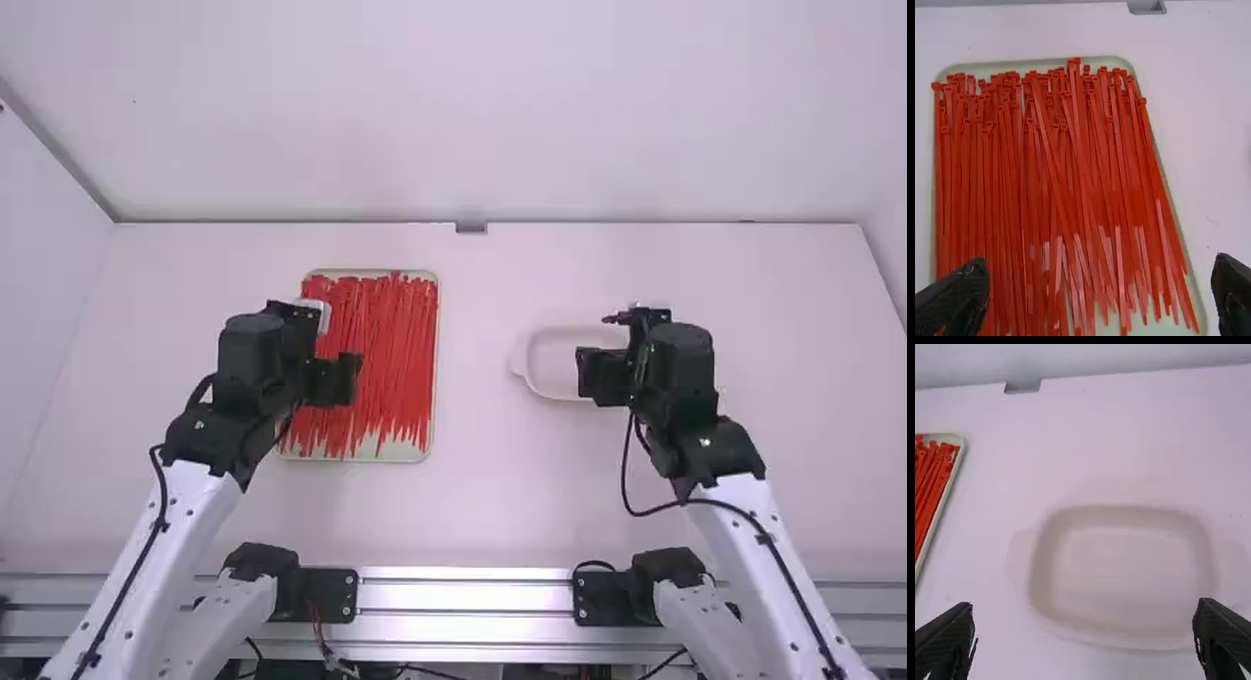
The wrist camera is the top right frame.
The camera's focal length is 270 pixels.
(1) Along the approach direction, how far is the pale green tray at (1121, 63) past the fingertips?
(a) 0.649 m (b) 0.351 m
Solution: (b)
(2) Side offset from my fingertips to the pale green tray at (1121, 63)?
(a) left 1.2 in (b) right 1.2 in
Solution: (b)
